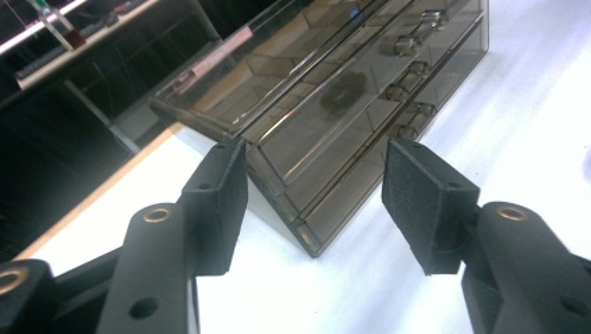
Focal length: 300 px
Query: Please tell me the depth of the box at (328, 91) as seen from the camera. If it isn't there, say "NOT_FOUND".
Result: Approx. 157 mm.
